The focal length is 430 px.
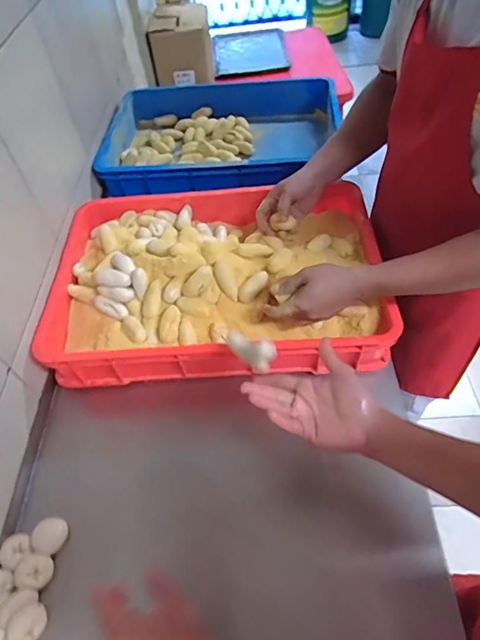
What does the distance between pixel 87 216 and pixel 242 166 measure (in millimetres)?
368

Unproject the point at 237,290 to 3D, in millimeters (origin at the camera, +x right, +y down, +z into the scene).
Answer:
(-5, -53, 770)

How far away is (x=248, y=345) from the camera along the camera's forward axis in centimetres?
63.3

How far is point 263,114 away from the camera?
4.349 ft

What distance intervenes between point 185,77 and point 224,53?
1.913 feet

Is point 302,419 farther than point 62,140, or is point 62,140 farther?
point 62,140

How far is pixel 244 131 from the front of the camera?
1.245m

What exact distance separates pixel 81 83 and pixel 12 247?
54.0 centimetres

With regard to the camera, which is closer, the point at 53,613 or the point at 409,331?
the point at 53,613

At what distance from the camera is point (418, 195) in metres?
0.694

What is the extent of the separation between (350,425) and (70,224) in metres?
0.709

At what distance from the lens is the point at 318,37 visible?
179.4 centimetres

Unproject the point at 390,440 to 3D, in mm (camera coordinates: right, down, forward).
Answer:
(169, 135, 477)

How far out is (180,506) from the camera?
0.623 meters

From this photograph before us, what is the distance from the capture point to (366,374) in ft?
2.404

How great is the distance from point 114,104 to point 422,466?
4.012 feet

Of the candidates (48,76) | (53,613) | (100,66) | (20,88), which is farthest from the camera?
(100,66)

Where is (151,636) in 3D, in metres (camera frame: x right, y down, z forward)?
(-0.085, 0.305, 0.411)

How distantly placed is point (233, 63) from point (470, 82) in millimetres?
1789

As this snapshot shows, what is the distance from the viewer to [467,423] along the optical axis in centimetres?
154.3

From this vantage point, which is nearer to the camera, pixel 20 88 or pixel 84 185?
pixel 20 88

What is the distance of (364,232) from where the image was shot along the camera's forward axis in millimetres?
829

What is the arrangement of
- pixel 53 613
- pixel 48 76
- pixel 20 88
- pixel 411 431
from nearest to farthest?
pixel 411 431
pixel 53 613
pixel 20 88
pixel 48 76
